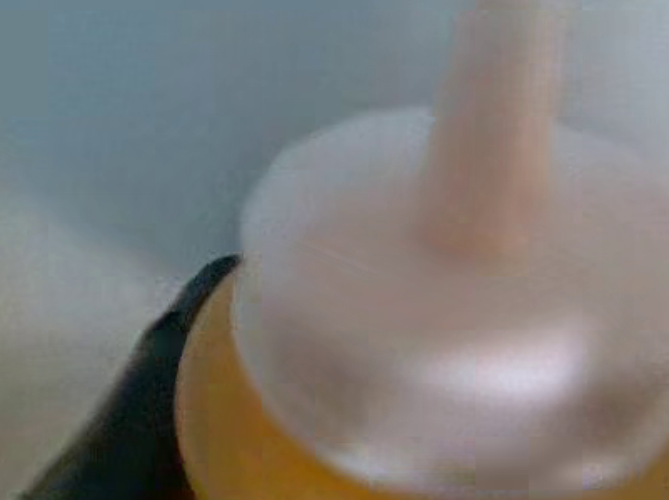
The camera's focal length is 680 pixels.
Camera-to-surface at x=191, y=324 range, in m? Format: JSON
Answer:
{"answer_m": 0.068}
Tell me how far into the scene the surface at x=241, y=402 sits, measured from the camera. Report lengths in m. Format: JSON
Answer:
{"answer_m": 0.061}
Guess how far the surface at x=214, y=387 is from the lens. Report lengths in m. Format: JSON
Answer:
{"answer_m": 0.062}
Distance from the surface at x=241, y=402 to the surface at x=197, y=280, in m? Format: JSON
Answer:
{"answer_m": 0.017}
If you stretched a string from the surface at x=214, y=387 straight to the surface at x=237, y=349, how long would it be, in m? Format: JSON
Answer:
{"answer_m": 0.004}
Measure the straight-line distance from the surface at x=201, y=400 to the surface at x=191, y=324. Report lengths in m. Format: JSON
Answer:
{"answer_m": 0.009}
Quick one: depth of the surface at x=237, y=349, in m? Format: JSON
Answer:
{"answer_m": 0.065}
